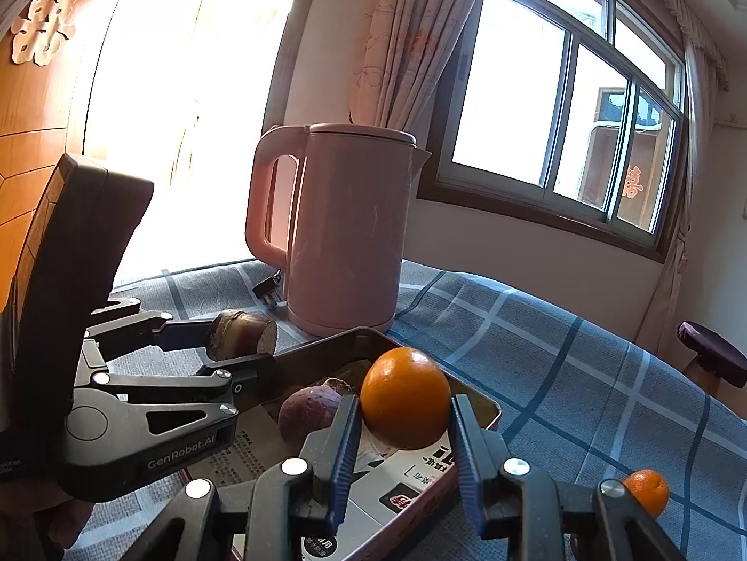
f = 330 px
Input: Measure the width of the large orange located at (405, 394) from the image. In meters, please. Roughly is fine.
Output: approx. 0.03 meters
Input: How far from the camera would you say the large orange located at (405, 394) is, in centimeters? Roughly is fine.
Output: approx. 11 centimeters
